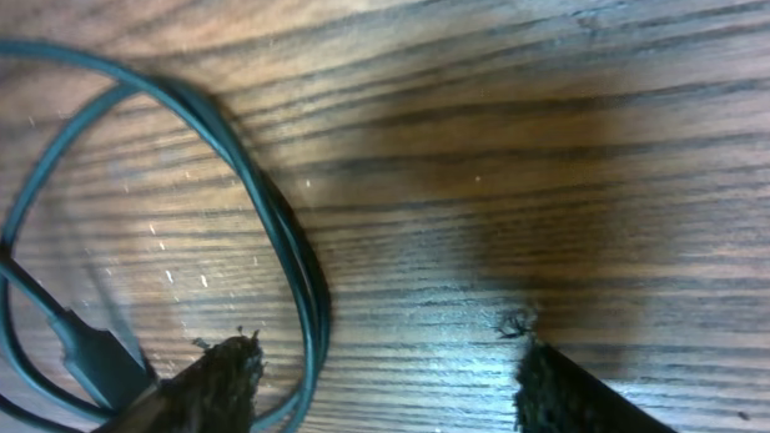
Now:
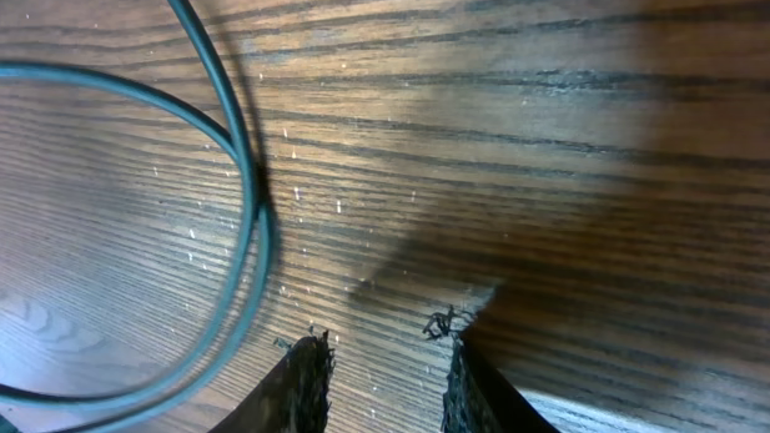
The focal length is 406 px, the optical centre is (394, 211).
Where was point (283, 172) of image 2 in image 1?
[156, 262]
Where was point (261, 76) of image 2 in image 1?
[127, 190]
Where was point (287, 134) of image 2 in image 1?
[154, 231]
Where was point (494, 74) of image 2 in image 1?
[286, 169]
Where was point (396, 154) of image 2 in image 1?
[237, 233]
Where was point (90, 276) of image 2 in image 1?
out of view
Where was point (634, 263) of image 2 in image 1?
[404, 279]
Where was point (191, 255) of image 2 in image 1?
hidden
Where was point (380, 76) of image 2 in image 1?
[214, 179]
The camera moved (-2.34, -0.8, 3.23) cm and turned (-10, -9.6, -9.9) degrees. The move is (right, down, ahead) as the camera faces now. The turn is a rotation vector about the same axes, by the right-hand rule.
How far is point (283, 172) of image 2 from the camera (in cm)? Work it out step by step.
In image 1: (156, 262)
Lens distortion: small
Corrected for the turn = (156, 262) rotated by (10, 9.6, 9.9) degrees = (241, 157)
Parallax in x = 241 − 283 = -42 px
Pixels from centre = 241 − 394 = -153 px
Depth = (focal length × move right − pixels from centre × move ahead) ÷ parallax = (406 × (-2.34) − (-153) × 3.23) ÷ (-42) = (-950.04 − (-494.19)) ÷ (-42) = -455.85 ÷ (-42) = 10.9 cm
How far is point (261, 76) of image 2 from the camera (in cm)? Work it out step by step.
In image 1: (127, 190)
Lens distortion: small
Corrected for the turn = (127, 190) rotated by (10, 9.6, 9.9) degrees = (221, 85)
Parallax in x = 221 − 261 = -40 px
Pixels from centre = 221 − 394 = -173 px
Depth = (focal length × move right − pixels from centre × move ahead) ÷ parallax = (406 × (-2.34) − (-173) × 3.23) ÷ (-40) = (-950.04 − (-558.79)) ÷ (-40) = -391.25 ÷ (-40) = 9.8 cm
